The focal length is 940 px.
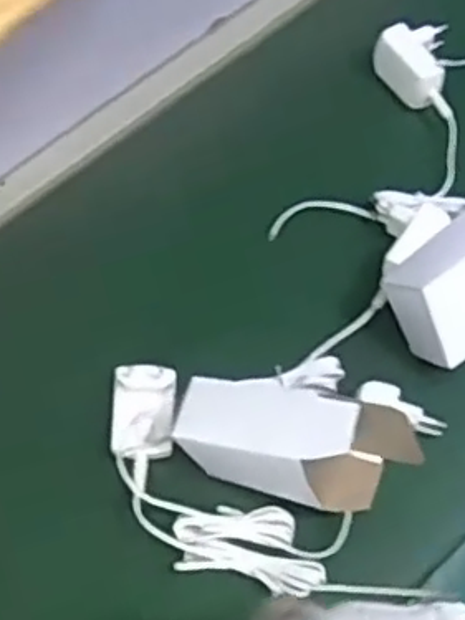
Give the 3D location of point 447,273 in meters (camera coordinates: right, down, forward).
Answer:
(0.142, -0.024, 0.612)

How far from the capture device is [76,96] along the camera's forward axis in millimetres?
833

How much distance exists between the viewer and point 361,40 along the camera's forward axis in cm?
79.4

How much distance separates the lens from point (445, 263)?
0.618 m

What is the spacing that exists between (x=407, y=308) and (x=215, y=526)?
0.193m

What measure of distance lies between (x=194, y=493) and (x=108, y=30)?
0.422 meters

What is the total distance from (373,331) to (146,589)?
0.233m

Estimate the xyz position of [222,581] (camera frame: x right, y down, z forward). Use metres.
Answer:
(-0.006, 0.171, 0.581)

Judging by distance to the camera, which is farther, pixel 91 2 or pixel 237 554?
pixel 91 2

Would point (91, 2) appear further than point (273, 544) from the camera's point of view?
Yes

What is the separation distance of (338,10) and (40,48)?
25.0 cm

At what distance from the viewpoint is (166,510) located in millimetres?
600

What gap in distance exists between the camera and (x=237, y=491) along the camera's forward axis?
24.04 inches

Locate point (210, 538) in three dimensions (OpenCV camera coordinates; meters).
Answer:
(-0.014, 0.146, 0.595)

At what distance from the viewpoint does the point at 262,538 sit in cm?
59.4

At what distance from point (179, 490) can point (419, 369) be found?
0.187 metres

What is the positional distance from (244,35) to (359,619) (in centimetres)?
53.4

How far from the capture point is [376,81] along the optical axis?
78.1 cm

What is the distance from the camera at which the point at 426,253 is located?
64.2cm

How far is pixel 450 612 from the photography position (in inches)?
14.61
